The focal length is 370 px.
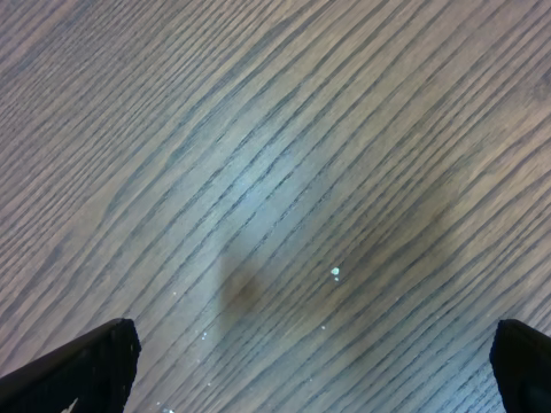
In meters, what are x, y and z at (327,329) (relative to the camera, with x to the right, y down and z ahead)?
(0.027, 0.064, 0.191)

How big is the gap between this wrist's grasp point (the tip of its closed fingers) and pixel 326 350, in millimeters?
106

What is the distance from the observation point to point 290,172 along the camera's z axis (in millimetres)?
195

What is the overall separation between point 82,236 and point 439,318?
19.2 centimetres

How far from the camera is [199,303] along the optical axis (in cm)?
19.9

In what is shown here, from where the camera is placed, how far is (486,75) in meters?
0.18

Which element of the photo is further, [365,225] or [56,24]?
[56,24]

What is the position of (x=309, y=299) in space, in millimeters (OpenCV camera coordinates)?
(18, 48, 193)

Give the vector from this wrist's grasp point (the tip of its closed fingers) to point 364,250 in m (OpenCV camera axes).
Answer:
(0.038, -0.012, 0.095)

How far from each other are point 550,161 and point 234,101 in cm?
16.9

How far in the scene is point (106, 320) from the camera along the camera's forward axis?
204 millimetres

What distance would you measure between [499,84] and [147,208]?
0.646 ft

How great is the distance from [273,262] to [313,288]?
2.5 centimetres

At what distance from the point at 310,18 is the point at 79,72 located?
0.13 meters

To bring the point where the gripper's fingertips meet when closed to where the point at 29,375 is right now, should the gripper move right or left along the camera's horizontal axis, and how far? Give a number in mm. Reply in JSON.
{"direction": "left", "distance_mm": 51}

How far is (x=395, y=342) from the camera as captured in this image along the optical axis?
7.37 inches

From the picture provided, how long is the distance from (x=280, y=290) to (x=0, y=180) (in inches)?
6.37

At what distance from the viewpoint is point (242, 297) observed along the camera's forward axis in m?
0.20

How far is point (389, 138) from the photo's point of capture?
0.623 feet

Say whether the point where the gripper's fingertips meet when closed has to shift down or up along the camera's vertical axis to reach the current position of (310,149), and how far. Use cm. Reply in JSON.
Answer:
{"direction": "up", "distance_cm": 6.4}

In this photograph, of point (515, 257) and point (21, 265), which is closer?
point (515, 257)

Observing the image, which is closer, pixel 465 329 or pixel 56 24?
pixel 465 329

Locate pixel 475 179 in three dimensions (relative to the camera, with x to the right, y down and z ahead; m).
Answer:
(0.104, -0.014, 0.185)

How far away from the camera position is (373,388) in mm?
188

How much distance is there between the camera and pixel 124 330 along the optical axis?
9.5 cm
